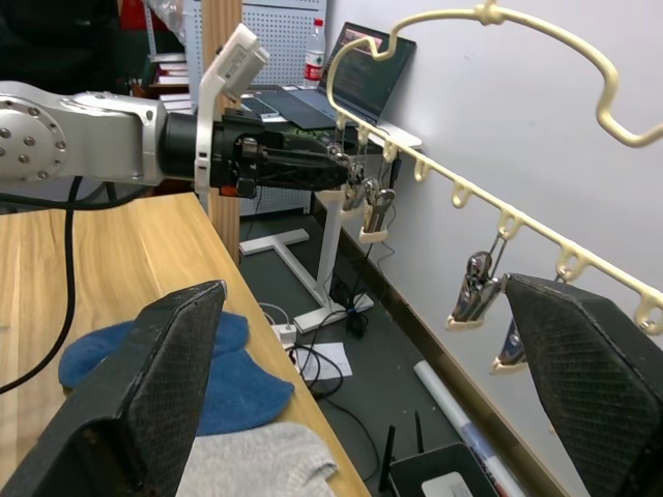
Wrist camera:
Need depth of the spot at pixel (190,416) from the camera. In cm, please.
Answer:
8.0 cm
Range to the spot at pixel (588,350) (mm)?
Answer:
72 mm
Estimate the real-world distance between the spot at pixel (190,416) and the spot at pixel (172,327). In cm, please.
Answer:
2.0 cm
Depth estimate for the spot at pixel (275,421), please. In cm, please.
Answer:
38.3 cm
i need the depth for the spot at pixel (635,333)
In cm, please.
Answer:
6.9 cm
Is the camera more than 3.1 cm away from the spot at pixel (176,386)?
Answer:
yes
